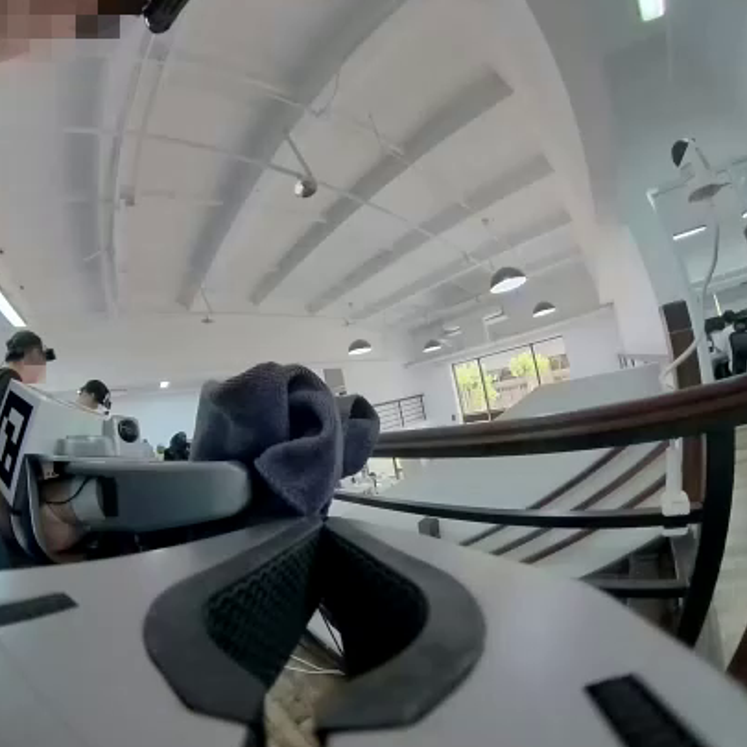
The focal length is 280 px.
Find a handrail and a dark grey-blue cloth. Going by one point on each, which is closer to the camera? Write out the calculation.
Handrail: pixel (541, 432), depth ≈ 49.5 cm
Dark grey-blue cloth: pixel (273, 419), depth ≈ 11.8 cm
Depths: 11.8 < 49.5
Closer: dark grey-blue cloth
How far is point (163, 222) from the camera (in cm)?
299.2
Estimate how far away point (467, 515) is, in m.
0.678
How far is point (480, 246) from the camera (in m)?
4.672
